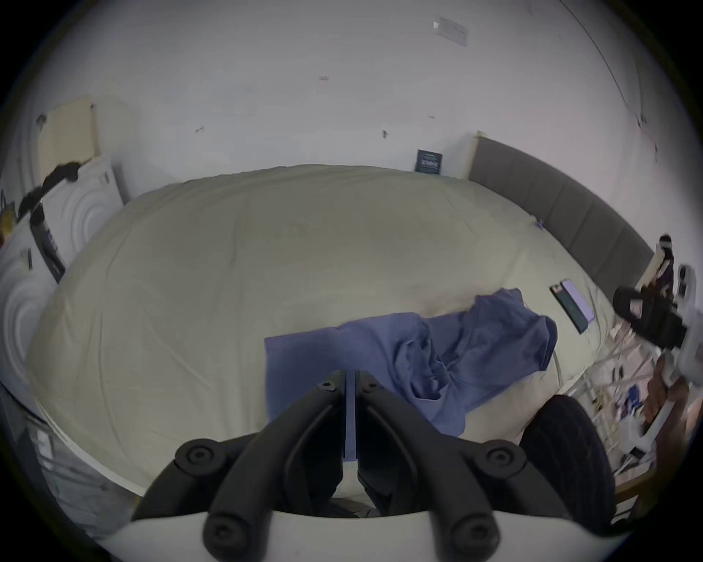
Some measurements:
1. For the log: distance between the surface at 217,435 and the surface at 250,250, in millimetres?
335 millimetres.
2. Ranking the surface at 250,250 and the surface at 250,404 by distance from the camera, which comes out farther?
The surface at 250,250.
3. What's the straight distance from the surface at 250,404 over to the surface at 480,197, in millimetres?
1072 millimetres.
